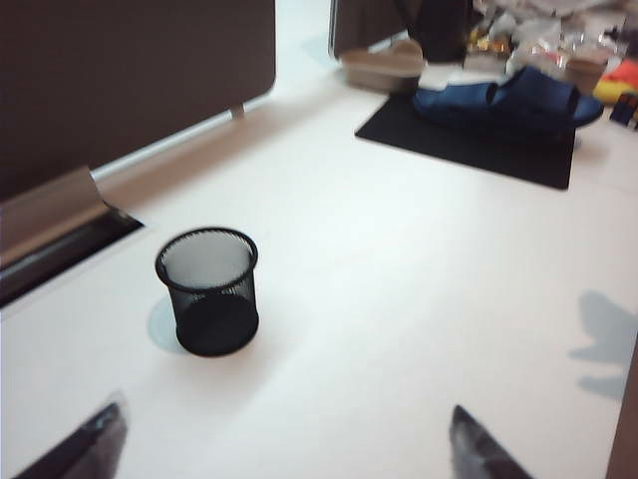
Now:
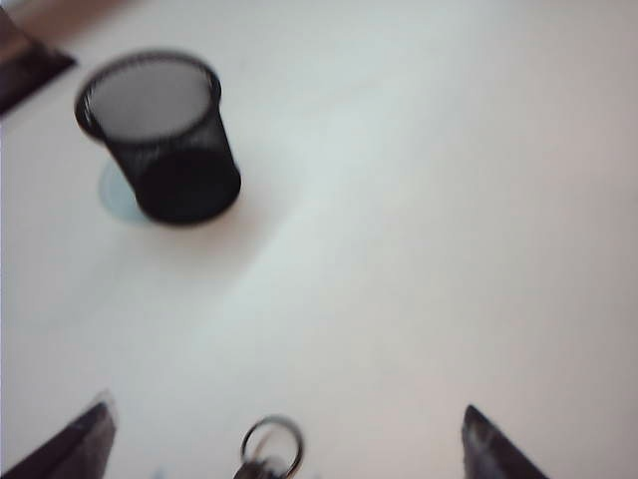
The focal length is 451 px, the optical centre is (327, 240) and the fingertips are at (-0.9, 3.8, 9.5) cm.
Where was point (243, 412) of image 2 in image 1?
out of view
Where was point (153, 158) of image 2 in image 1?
[197, 299]
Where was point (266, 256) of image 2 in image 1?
[275, 382]
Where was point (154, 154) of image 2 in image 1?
[199, 297]
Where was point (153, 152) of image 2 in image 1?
[199, 296]
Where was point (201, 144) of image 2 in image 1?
[236, 293]
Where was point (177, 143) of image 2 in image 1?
[219, 291]
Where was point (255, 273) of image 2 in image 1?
[265, 395]
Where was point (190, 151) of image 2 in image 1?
[224, 296]
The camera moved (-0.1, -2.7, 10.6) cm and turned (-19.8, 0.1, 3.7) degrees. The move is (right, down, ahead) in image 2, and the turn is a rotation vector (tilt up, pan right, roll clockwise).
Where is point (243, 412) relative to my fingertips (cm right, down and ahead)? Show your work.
Match in image 1: out of view, so can't triangulate
Depth by eye ≈ 28.3 cm
Right of the camera = (x − centre x) × depth ÷ focal length = (243 − 327) × 28.3 ÷ 451 = -5.3 cm
Down from the camera = (y − centre y) × depth ÷ focal length = (412 − 240) × 28.3 ÷ 451 = 10.8 cm
From the fingertips = (right, down, depth) − fingertips = (-5.3, 10.8, 28.3) − (-0.9, 3.8, 9.5) = (-4.4, 7.0, 18.8) cm
Would the fingertips close on that exact spot? no
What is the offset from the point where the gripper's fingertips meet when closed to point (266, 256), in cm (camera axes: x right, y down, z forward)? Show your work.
Match in image 1: (275, 382)
Lens distortion: small
With the camera's turn undone = (275, 382) rotated by (19.8, -0.1, -3.7) degrees = (281, 225)
Shift in y = 225 − 256 = -31 px
Pixels from centre = 225 − 240 = -15 px
Depth = (focal length × move down − pixels from centre × move ahead) ÷ shift = (451 × (-2.7) − (-15) × 10.6) ÷ (-31) = (-1217.7 − (-159)) ÷ (-31) = -1058.7 ÷ (-31) = 34.2 cm
Right of the camera = (x − centre x) × depth ÷ focal length = (266 − 327) × 34.2 ÷ 451 = -4.6 cm
Down from the camera = (y − centre y) × depth ÷ focal length = (256 − 240) × 34.2 ÷ 451 = 1.2 cm
From the fingertips = (right, down, depth) − fingertips = (-4.6, 1.2, 34.2) − (-0.9, 3.8, 9.5) = (-3.7, -2.6, 24.7) cm
Would the fingertips close on that exact spot? no
